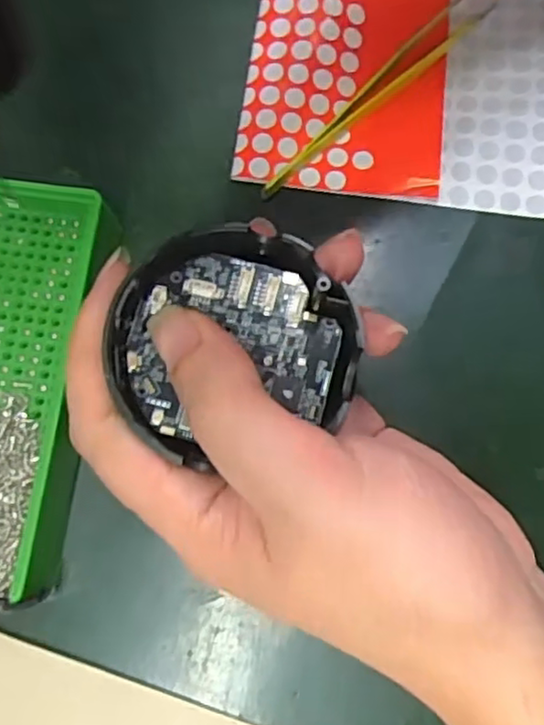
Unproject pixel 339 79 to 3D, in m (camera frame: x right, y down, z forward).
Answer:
(0.027, -0.112, 0.266)

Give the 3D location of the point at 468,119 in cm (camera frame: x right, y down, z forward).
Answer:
(7.8, -9.7, 26.5)

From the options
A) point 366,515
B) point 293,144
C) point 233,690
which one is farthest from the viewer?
point 293,144

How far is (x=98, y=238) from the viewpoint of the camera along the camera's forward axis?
0.776 ft

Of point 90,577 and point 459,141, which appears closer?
point 90,577

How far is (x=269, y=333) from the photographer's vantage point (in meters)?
0.196

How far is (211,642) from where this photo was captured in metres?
0.223

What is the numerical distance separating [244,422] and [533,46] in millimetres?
213

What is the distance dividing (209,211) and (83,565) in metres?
0.140

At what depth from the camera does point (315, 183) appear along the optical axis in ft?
0.854

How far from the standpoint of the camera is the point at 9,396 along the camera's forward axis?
22.3 cm

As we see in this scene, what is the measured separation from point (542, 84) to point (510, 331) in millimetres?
103

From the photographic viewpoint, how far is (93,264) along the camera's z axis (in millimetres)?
235

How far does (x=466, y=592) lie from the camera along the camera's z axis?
154 mm

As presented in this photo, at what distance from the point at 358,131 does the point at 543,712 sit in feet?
0.684

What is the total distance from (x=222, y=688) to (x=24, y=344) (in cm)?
13.4

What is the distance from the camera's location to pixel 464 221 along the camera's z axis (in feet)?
0.844

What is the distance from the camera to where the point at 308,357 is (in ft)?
0.640

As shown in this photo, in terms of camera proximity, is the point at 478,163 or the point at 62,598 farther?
the point at 478,163

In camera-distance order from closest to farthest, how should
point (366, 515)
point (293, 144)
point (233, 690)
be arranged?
point (366, 515), point (233, 690), point (293, 144)

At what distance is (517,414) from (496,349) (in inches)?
0.98

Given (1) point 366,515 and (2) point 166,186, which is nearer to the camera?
(1) point 366,515

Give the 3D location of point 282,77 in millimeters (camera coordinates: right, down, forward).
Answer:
(4, -112, 263)
